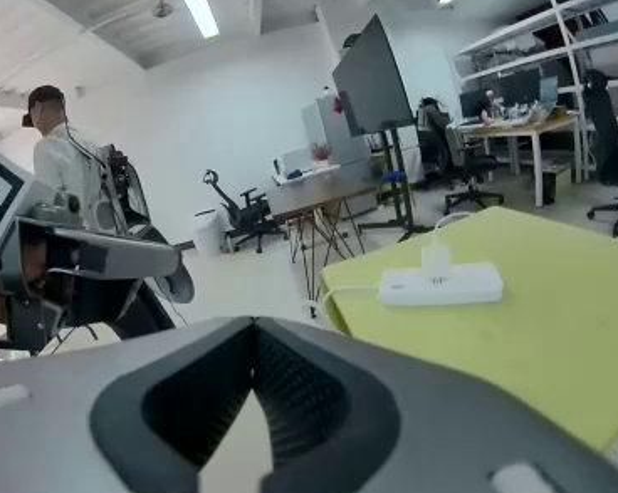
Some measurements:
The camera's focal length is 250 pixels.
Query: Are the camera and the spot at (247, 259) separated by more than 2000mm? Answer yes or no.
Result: yes
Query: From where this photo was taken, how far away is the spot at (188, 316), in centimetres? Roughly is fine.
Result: 198cm
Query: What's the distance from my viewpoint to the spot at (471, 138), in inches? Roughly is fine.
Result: 102in
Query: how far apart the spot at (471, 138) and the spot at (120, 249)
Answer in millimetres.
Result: 3408mm
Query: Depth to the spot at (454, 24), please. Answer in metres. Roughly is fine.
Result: 3.00m
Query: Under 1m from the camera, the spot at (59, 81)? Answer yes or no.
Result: no
